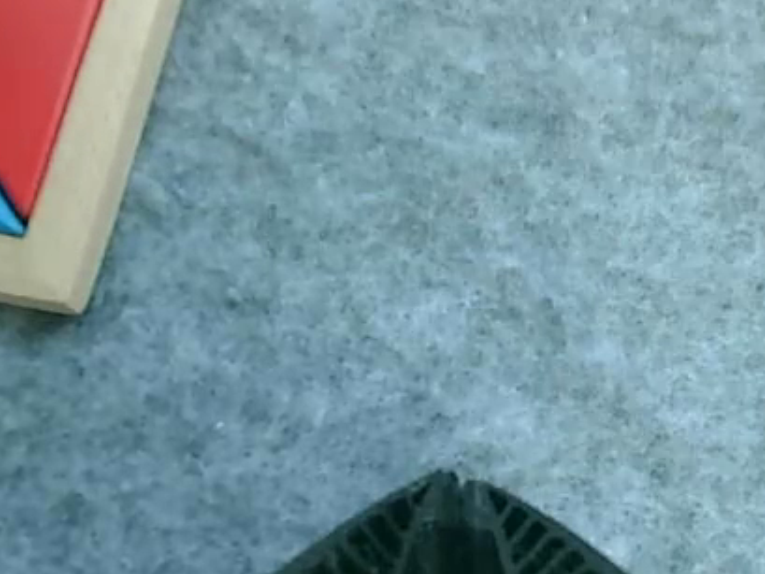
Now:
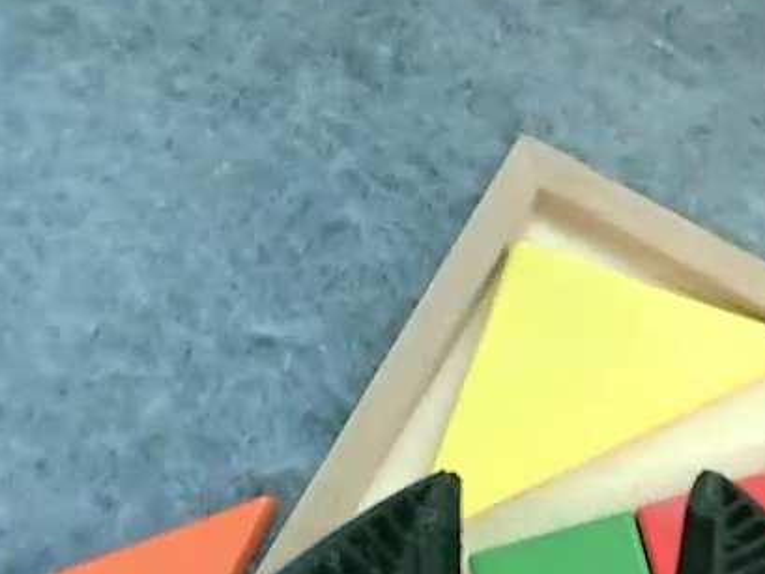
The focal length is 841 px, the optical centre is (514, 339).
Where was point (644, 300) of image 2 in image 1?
out of view
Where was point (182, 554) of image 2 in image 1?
out of view
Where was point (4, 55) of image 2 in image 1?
out of view
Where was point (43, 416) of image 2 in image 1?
out of view
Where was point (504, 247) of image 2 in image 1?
out of view
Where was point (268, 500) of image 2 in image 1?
out of view
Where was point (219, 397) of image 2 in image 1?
out of view
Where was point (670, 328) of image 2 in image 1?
out of view
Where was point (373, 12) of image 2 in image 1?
out of view
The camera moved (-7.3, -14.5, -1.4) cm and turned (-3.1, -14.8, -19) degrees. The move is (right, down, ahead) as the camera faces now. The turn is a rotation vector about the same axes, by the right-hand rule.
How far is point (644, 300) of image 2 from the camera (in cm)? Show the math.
Match in image 1: out of view, so can't triangulate
Depth ≈ 18.4 cm
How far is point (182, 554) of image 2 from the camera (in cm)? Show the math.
Match in image 1: out of view, so can't triangulate
Depth ≈ 17.9 cm
